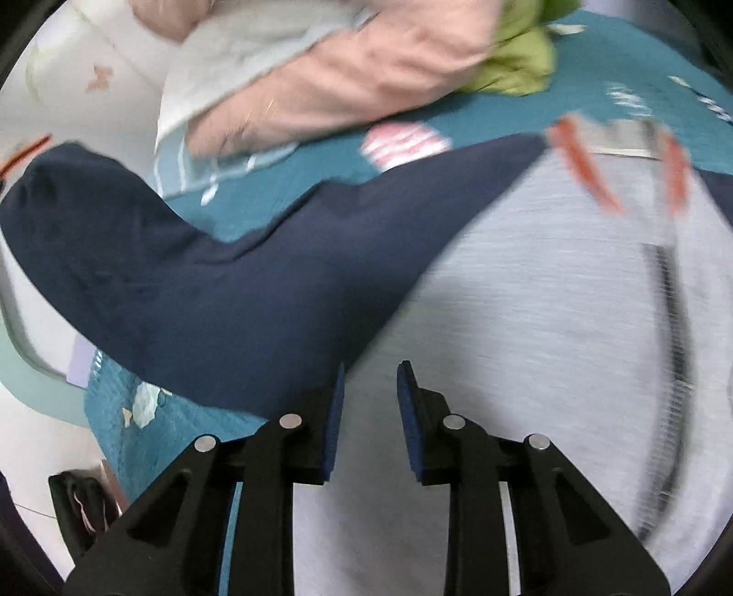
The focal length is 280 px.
Operator: Give the pixel coordinates of the jacket.
Robot: column 550, row 321
